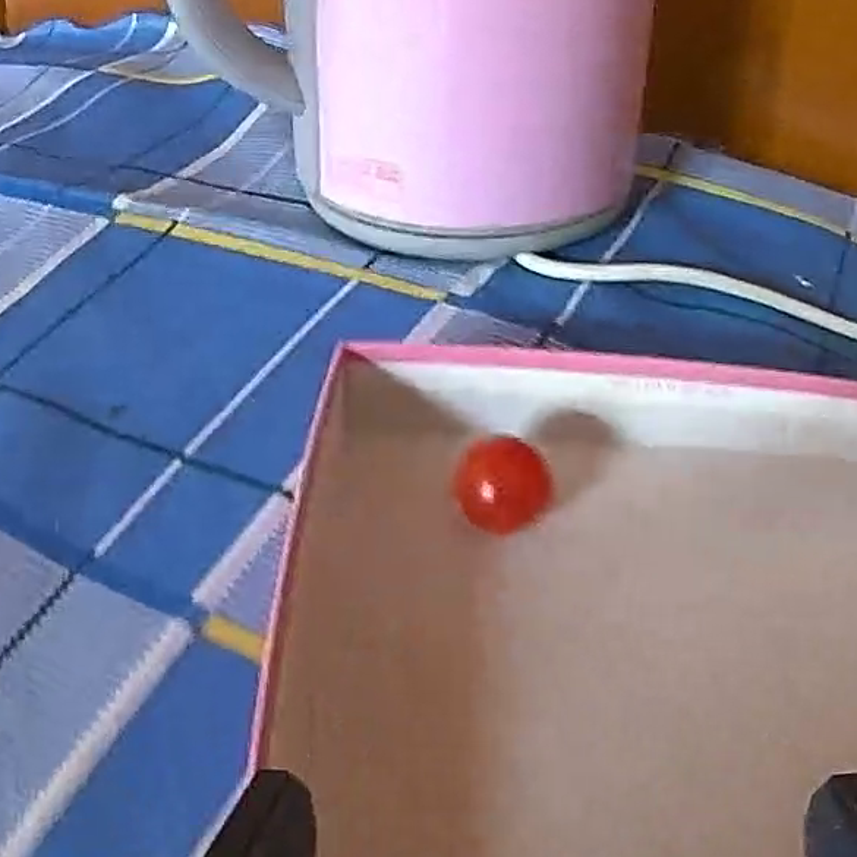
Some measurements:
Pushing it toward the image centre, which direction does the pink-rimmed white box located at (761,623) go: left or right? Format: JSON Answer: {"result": "left"}
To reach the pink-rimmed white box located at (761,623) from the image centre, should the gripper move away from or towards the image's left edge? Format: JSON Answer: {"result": "away from"}
